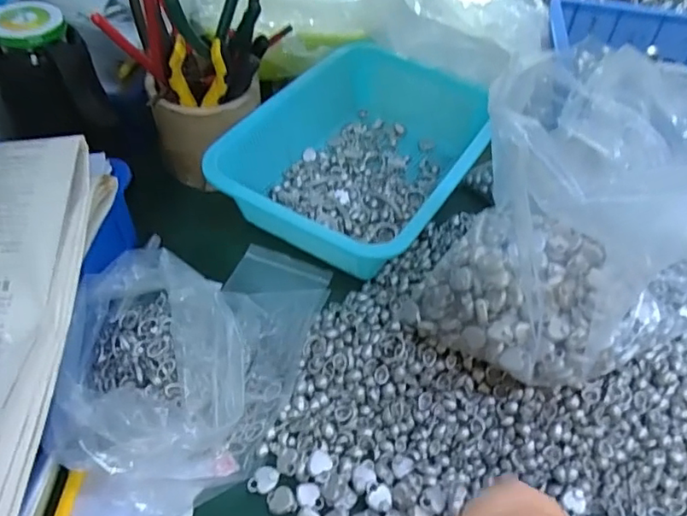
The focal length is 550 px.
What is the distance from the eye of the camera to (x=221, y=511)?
361mm

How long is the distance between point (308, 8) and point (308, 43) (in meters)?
0.04

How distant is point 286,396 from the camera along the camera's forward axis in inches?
15.71

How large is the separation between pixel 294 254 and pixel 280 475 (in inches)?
7.65

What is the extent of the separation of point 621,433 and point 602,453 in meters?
0.02

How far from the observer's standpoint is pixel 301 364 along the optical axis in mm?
414

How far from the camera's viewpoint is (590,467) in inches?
14.45

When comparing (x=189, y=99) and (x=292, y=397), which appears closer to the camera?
(x=292, y=397)

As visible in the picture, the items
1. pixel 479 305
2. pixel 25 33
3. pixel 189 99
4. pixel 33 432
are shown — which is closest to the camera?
pixel 33 432

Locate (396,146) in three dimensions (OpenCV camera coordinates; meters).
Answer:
(0.058, -0.121, 0.591)

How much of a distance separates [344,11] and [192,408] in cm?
42.7

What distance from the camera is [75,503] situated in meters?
0.36

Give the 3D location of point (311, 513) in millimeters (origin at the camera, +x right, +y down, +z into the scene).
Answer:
(-20, 163, 350)

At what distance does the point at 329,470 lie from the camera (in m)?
0.36

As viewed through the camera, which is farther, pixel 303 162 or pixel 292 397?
pixel 303 162

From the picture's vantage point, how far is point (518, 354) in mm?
351

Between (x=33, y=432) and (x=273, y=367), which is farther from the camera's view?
(x=273, y=367)

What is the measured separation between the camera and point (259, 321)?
439 millimetres

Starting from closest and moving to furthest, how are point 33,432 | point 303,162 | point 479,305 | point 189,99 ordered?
point 33,432
point 479,305
point 189,99
point 303,162

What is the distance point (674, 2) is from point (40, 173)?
91.1 centimetres

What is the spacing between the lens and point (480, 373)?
1.280ft

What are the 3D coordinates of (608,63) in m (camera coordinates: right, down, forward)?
(0.238, -0.174, 0.472)

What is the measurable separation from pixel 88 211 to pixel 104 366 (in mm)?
107
